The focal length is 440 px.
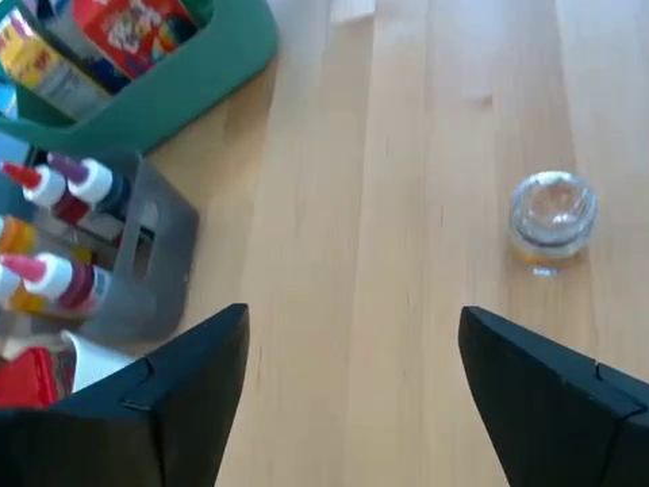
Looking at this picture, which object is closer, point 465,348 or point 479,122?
point 465,348

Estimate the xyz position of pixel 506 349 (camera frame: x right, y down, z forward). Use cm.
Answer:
(3.5, 2.0, 8.4)

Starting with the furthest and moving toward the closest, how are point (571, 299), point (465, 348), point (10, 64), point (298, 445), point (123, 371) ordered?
point (10, 64) → point (298, 445) → point (571, 299) → point (465, 348) → point (123, 371)

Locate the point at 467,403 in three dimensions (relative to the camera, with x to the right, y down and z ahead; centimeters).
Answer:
(8.1, 9.2, 25.1)

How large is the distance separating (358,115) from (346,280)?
142 mm

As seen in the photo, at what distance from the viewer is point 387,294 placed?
294 millimetres

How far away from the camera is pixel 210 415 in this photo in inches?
3.07

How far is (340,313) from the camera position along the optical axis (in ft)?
0.99

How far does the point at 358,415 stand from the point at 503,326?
200 mm

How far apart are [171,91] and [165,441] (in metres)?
0.38

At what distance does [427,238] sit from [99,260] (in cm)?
30.1

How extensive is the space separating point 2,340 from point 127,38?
31.3cm

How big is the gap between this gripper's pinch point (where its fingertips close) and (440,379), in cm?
17.5

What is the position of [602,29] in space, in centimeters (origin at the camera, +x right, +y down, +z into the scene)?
(19.5, -15.1, 31.2)

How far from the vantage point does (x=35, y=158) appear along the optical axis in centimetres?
46.1

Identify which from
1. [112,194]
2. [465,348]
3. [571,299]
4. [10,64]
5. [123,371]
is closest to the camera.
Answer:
[123,371]

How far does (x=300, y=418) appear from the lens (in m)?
0.28

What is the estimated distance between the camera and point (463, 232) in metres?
0.29

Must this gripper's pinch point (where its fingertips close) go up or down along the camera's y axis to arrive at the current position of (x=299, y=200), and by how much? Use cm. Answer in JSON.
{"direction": "up", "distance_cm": 5.4}

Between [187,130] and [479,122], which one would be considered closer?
[479,122]

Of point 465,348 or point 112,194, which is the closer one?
point 465,348

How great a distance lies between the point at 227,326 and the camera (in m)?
0.09

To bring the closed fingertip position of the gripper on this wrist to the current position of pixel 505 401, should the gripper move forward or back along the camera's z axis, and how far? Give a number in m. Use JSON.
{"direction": "back", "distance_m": 0.024}

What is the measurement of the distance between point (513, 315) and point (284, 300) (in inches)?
6.01

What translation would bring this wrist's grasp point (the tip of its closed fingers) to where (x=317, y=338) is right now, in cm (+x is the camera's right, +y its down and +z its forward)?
(-1.2, 4.5, 19.0)

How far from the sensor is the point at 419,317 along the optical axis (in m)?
0.28

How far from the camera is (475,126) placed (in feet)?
1.04
